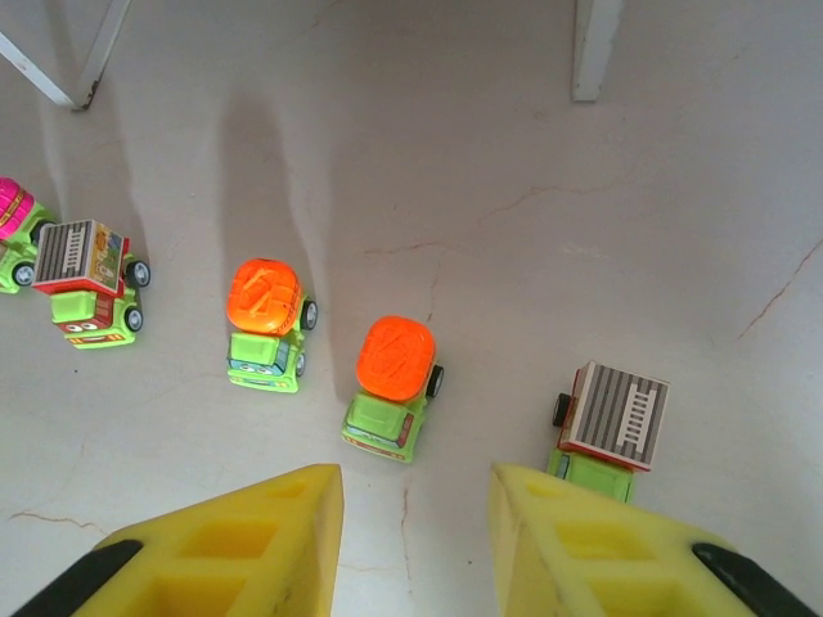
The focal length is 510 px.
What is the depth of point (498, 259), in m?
0.22
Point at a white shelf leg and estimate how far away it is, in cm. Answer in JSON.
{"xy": [587, 37], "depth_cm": 20.5}
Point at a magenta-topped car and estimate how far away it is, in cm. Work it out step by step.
Position in the image: (23, 217)
Edges: (27, 192), (27, 286)
Apparent size = 286 - 192 = 94 px
Real size ~ 4.6 cm
Depth = focal length * real size / apparent size = 510 * 4.6 / 94 = 25.0 cm
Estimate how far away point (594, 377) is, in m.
0.17
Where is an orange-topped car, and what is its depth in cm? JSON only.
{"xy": [399, 373], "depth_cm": 17.7}
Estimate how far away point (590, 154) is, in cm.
23.2
